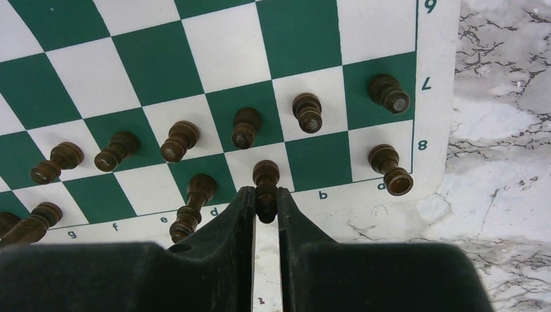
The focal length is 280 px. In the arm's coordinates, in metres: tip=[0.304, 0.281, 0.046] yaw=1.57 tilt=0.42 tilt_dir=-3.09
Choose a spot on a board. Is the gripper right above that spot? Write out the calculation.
Board: pixel (132, 66)
Spot straight below the gripper: (269, 172)
Offset right in the picture ~ -0.070 m
Offset up in the picture ~ 0.062 m
Picture right, in the arm's axes = (cos(yaw), sin(yaw)) = (cos(1.57), sin(1.57)) = (0.001, 1.000)
Picture up, in the arm's axes = (-sin(yaw), cos(yaw)) = (-1.000, 0.001)
Move = offset right * picture right + offset up * picture up = -0.070 * (0.001, 1.000) + 0.062 * (-1.000, 0.001) = (-0.062, -0.070) m
New position = tip + move = (0.304, 0.281) + (-0.062, -0.070) = (0.242, 0.211) m
Length of the move = sqrt((-0.062)**2 + (-0.070)**2) = 0.094 m
Lined up (within 0.02 m)? 0.094 >= 0.02, so no
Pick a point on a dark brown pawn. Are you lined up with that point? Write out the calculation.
Dark brown pawn: pixel (65, 155)
Spot straight below the gripper: (269, 172)
Offset right in the picture ~ -0.118 m
Offset up in the picture ~ 0.014 m
Picture right, in the arm's axes = (cos(yaw), sin(yaw)) = (cos(1.57), sin(1.57)) = (0.001, 1.000)
Picture up, in the arm's axes = (-sin(yaw), cos(yaw)) = (-1.000, 0.001)
Move = offset right * picture right + offset up * picture up = -0.118 * (0.001, 1.000) + 0.014 * (-1.000, 0.001) = (-0.014, -0.118) m
New position = tip + move = (0.304, 0.281) + (-0.014, -0.118) = (0.290, 0.163) m
Length of the move = sqrt((-0.014)**2 + (-0.118)**2) = 0.119 m
Lined up (within 0.02 m)? 0.119 >= 0.02, so no
